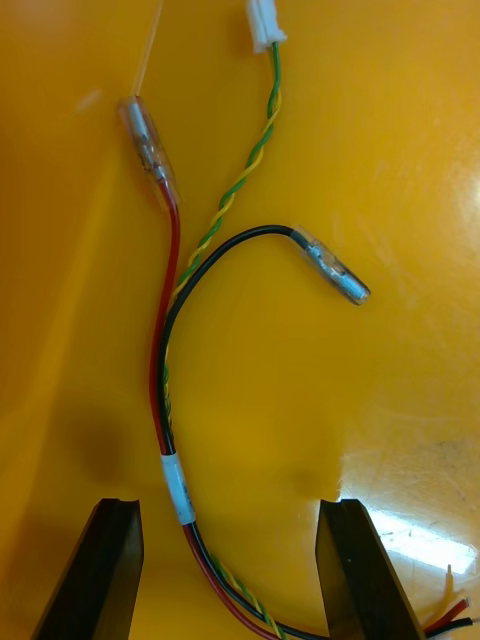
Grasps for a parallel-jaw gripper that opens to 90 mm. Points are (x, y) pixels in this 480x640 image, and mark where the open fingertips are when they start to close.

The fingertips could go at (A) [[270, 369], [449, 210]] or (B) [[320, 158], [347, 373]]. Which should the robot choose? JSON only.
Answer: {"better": "A", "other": "slips"}

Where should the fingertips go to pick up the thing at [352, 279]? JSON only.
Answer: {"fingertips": [[270, 358], [408, 178]]}

